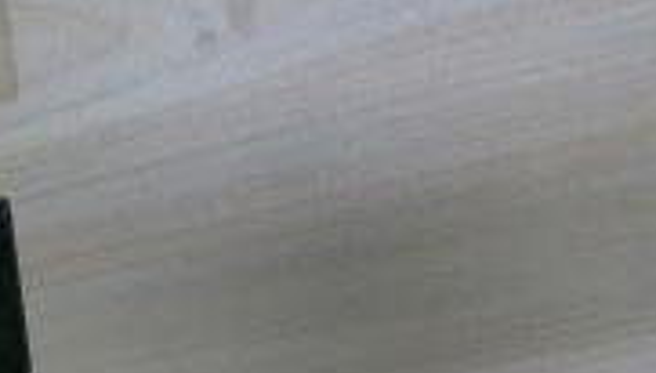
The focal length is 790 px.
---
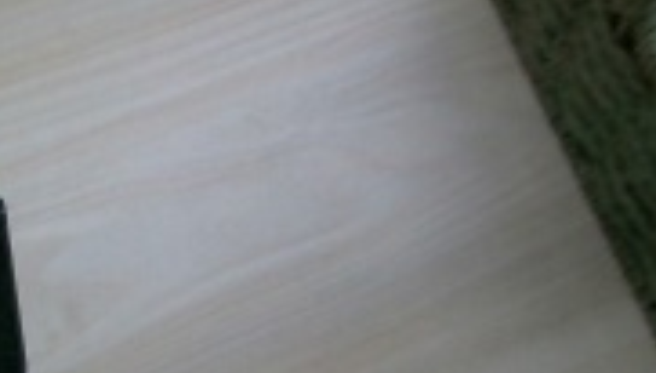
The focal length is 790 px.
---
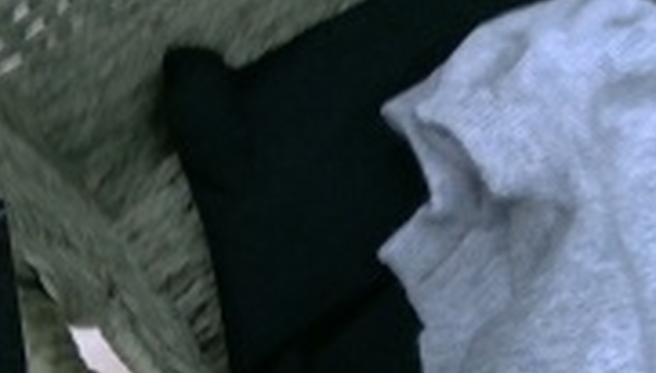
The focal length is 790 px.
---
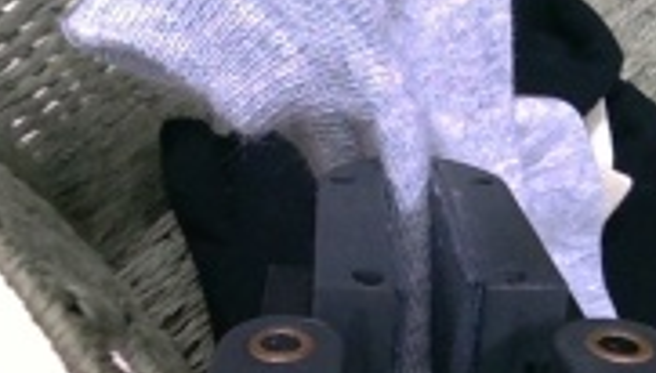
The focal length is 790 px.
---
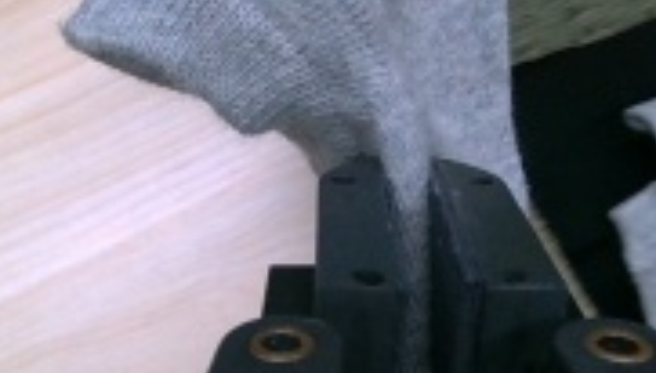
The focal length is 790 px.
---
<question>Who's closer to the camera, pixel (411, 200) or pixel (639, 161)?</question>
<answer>Pixel (411, 200).</answer>
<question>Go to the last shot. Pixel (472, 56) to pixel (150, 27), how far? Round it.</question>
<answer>6 centimeters.</answer>
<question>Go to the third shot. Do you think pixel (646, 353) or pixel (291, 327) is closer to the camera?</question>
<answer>Pixel (646, 353).</answer>
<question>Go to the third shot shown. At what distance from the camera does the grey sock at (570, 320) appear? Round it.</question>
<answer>16 centimeters.</answer>
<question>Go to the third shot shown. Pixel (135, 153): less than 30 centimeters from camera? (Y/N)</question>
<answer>Y.</answer>
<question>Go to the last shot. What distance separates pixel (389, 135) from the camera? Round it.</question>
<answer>11 centimeters.</answer>
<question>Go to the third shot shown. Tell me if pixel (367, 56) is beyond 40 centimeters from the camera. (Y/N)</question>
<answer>N.</answer>
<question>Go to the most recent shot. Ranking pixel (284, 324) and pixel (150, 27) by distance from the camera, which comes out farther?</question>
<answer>Pixel (150, 27).</answer>
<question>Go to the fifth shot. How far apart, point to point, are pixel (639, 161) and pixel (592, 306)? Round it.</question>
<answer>6 centimeters.</answer>
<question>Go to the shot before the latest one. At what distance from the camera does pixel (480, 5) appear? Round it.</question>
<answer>13 centimeters.</answer>
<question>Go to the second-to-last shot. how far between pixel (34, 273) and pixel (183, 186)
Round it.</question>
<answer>10 centimeters.</answer>
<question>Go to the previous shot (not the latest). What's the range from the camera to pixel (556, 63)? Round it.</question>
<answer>25 centimeters.</answer>
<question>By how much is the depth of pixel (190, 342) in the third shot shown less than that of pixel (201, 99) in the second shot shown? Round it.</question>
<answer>4 centimeters.</answer>
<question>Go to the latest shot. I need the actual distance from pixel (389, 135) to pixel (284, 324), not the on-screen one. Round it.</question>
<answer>4 centimeters.</answer>
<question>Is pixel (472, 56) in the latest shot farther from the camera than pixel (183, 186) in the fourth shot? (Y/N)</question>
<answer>N.</answer>
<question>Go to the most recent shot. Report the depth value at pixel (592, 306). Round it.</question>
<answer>26 centimeters.</answer>
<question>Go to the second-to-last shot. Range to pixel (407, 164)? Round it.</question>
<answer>12 centimeters.</answer>
